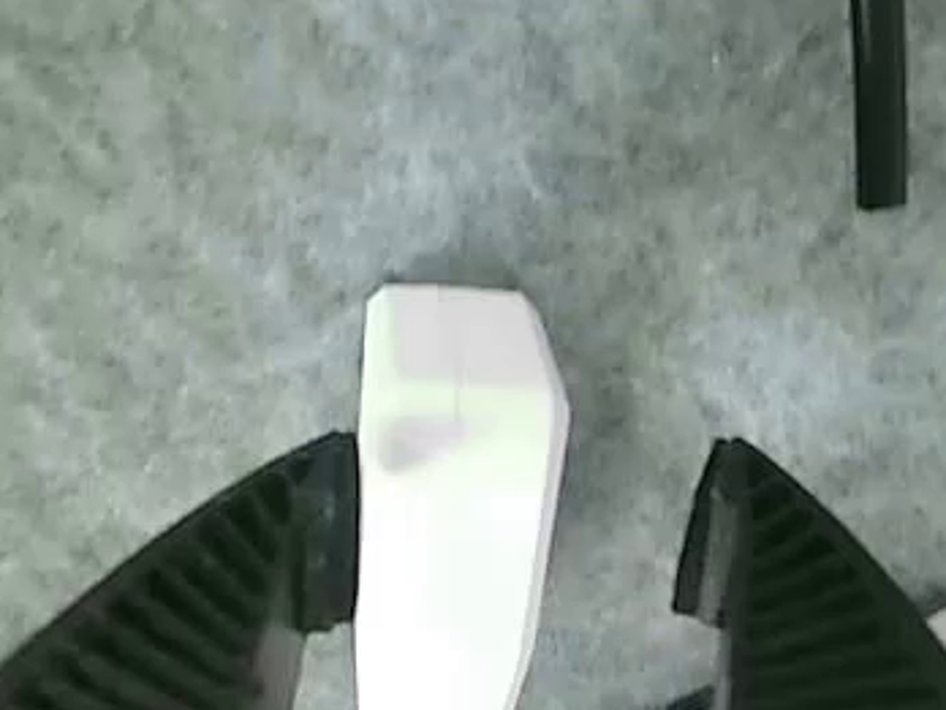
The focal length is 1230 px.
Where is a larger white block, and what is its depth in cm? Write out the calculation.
Pixel: (463, 409)
Edge pixels: (362, 512), (553, 517)
Apparent size = sqrt((553 - 362)^2 + (517 - 512)^2) = 191 px
Physical size: about 1.9 cm
Distance from the camera = focal length * physical size / apparent size = 1230 * 1.9 / 191 = 12.2 cm
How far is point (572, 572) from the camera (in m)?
0.170
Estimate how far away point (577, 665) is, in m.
0.176
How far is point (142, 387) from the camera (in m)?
0.159
